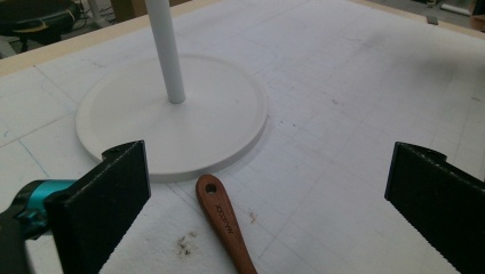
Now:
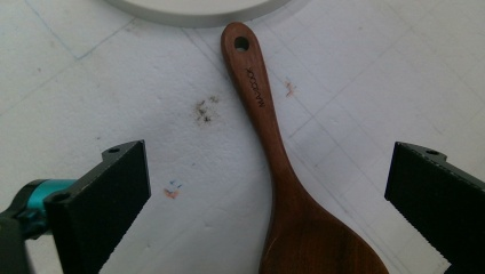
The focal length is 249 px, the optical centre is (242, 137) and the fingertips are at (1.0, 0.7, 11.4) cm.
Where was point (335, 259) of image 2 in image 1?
out of view
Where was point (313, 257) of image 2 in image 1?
out of view
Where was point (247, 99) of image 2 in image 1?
[218, 229]
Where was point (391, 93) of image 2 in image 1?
[332, 208]
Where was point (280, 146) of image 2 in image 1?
[250, 265]
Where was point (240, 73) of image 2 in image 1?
[211, 210]
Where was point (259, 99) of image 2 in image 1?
[227, 227]
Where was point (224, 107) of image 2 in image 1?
[202, 240]
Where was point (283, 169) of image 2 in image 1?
out of view
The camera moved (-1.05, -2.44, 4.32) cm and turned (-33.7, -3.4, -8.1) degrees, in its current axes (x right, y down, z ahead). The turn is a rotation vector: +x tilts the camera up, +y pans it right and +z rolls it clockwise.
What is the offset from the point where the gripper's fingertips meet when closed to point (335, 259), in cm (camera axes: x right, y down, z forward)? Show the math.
In image 1: out of view, so can't triangulate
Depth by eye ≈ 13.0 cm
Right of the camera = (x − centre x) × depth ÷ focal length = (335 − 242) × 13.0 ÷ 249 = 4.9 cm
Down from the camera = (y − centre y) × depth ÷ focal length = (259 − 137) × 13.0 ÷ 249 = 6.4 cm
Offset = (right, down, depth) − fingertips = (4.9, 6.4, 13.0) − (1.0, 0.7, 11.4) = (3.9, 5.7, 1.6) cm
Between the fingers? no
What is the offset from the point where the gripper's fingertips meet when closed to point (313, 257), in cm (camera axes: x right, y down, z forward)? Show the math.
In image 1: out of view, so can't triangulate
Depth by eye ≈ 13.0 cm
Right of the camera = (x − centre x) × depth ÷ focal length = (313 − 242) × 13.0 ÷ 249 = 3.7 cm
Down from the camera = (y − centre y) × depth ÷ focal length = (257 − 137) × 13.0 ÷ 249 = 6.3 cm
Offset = (right, down, depth) − fingertips = (3.7, 6.3, 13.0) − (1.0, 0.7, 11.4) = (2.7, 5.6, 1.6) cm
Between the fingers? no
